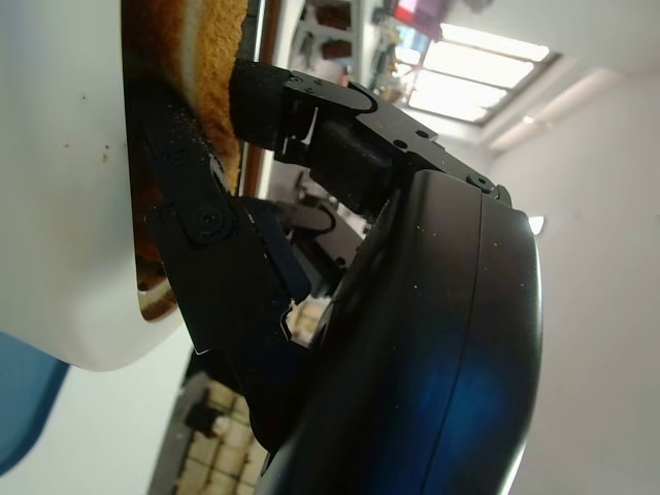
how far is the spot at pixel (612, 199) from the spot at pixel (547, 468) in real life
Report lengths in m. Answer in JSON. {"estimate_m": 2.27}
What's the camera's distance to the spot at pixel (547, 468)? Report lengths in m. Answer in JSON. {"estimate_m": 2.28}
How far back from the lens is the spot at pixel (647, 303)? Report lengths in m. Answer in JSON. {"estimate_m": 2.13}
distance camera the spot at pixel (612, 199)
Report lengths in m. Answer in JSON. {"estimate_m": 2.65}
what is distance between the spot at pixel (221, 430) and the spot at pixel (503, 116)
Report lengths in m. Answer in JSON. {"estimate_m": 4.89}
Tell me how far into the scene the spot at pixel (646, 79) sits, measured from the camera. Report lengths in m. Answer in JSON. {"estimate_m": 2.71}
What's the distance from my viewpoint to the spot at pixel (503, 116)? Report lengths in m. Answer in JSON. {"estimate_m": 4.14}
